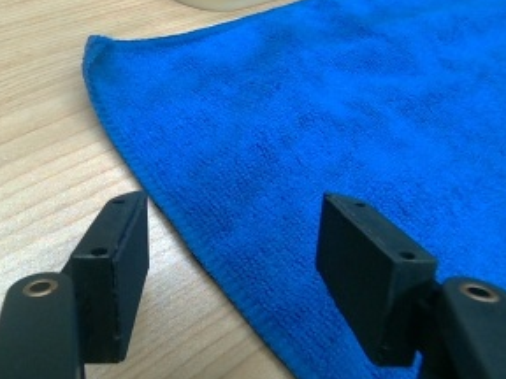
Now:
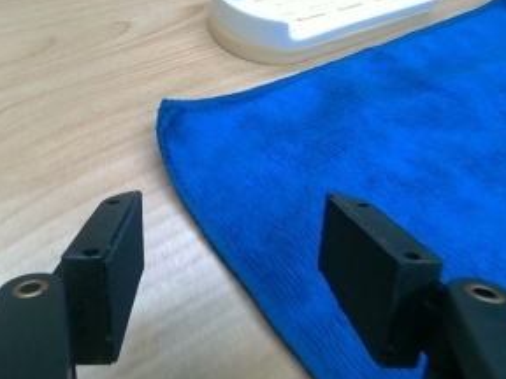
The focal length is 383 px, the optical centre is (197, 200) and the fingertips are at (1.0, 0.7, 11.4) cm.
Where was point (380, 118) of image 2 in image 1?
[318, 61]
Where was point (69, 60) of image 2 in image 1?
out of view
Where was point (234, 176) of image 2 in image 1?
[166, 115]
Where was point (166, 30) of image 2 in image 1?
out of view
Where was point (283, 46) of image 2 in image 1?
out of view
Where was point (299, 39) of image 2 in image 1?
out of view
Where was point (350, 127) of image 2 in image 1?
[285, 67]
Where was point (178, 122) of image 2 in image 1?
[108, 61]
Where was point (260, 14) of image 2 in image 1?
out of view
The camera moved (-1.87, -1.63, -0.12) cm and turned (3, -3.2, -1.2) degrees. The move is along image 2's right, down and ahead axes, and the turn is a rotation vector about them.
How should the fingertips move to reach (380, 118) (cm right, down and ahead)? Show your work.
Same point in image 1: (318, 61)
Lens distortion: small
With the camera's turn undone = (318, 61) rotated by (-3, 3.2, 1.2) degrees = (342, 84)
Shift in x = 342 - 380 = -38 px
Pixels from centre = 342 - 197 = 145 px
Depth = (focal length × move right - pixels from centre × move ahead) / shift = (383 × (-1.87) - 145 × (-0.12)) / (-38) = (-716.21 - (-17.4)) / (-38) = -698.81 / (-38) = 18.4 cm
Right of the camera = (x - centre x) × depth / focal length = (380 - 197) × 18.4 / 383 = 8.8 cm
Down from the camera = (y - centre y) × depth / focal length = (118 - 200) × 18.4 / 383 = -3.9 cm
From the fingertips = (right, down, depth) - fingertips = (8.8, -3.9, 18.4) - (1.0, 0.7, 11.4) = (7.8, -4.6, 7.0) cm
Would closing now pinch that exact spot? no
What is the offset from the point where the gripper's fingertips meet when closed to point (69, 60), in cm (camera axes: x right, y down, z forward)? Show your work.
Same point in image 1: out of view, so can't triangulate
Estimated depth ≈ 19.4 cm
Right of the camera = (x - centre x) × depth / focal length = (69 - 197) × 19.4 / 383 = -6.5 cm
Down from the camera = (y - centre y) × depth / focal length = (60 - 200) × 19.4 / 383 = -7.1 cm
From the fingertips = (right, down, depth) - fingertips = (-6.5, -7.1, 19.4) - (1.0, 0.7, 11.4) = (-7.5, -7.8, 8.0) cm
Would closing now pinch that exact spot? no
